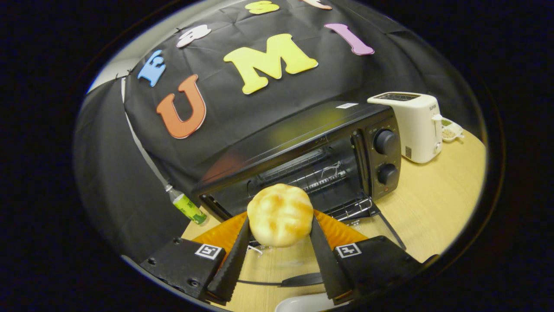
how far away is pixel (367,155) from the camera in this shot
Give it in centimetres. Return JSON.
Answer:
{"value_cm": 15.9}
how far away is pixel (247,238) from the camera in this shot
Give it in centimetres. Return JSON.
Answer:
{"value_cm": 10.4}
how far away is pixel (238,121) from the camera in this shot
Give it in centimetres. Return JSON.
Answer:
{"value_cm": 53.5}
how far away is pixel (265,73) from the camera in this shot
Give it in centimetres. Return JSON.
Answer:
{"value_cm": 46.4}
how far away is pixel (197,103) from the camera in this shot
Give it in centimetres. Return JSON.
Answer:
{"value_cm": 50.5}
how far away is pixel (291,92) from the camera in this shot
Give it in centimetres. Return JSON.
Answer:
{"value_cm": 48.5}
